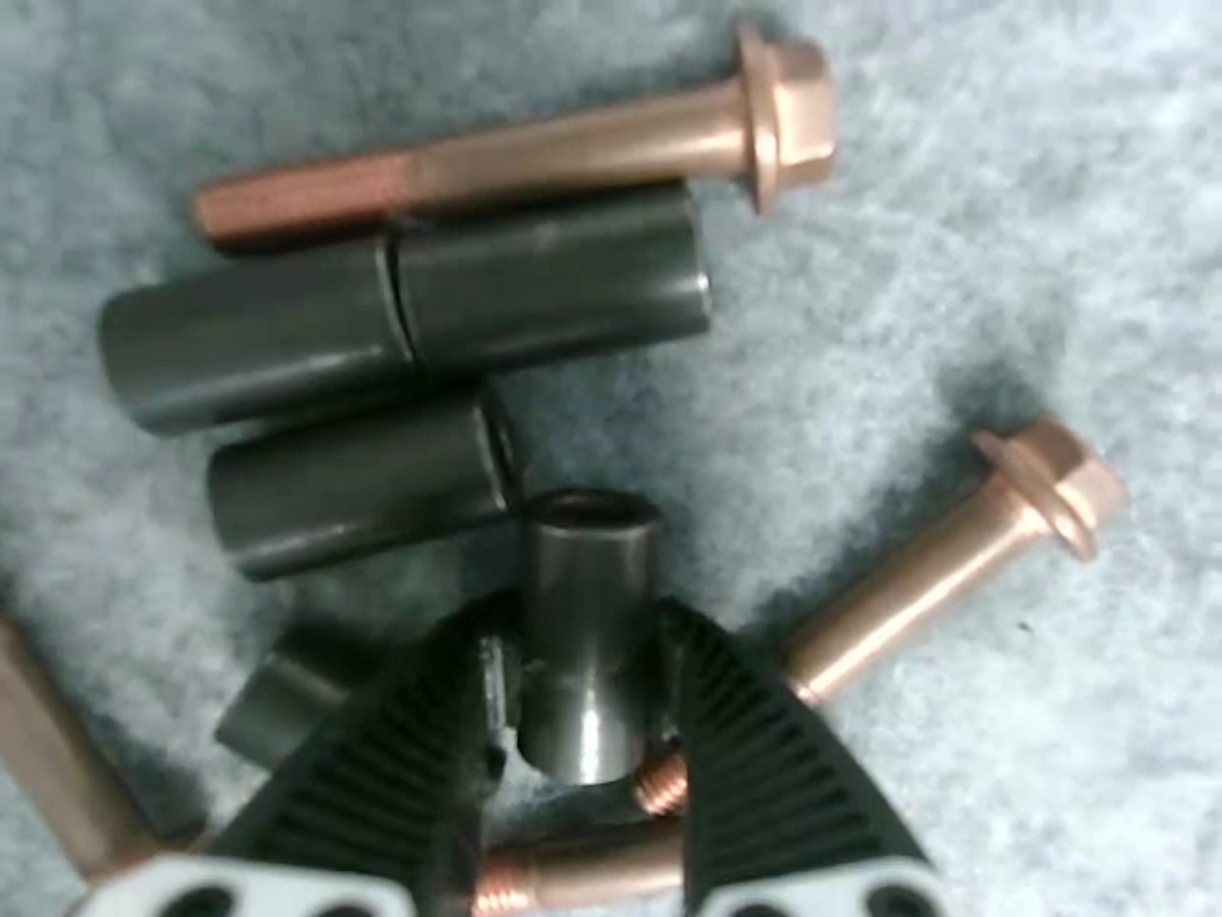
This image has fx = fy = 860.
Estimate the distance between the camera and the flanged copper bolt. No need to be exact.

9 cm

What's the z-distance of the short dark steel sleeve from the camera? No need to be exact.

10 cm

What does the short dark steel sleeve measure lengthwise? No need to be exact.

4 cm

